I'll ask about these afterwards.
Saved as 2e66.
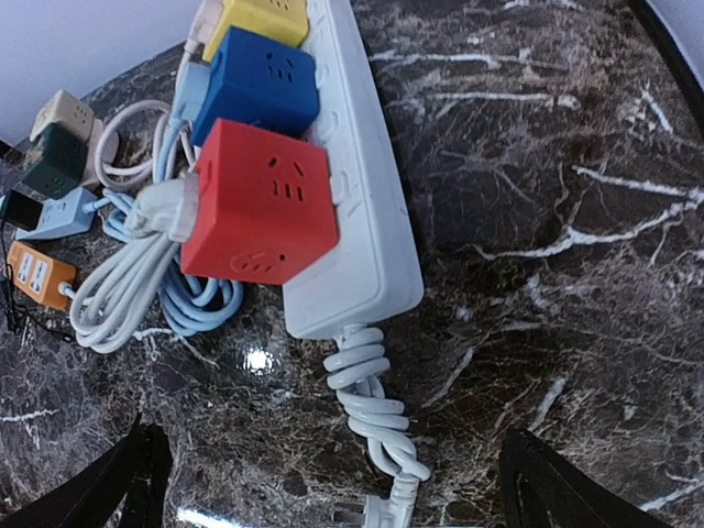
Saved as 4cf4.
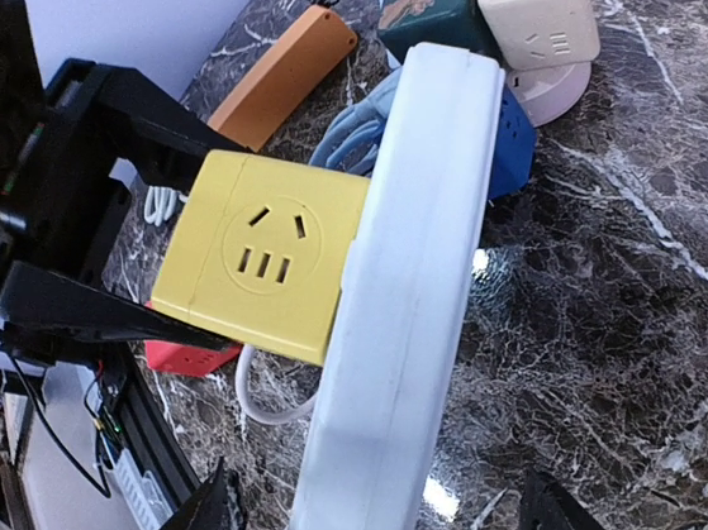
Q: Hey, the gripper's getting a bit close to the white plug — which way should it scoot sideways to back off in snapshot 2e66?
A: right
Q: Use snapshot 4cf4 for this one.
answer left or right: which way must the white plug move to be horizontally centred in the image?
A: left
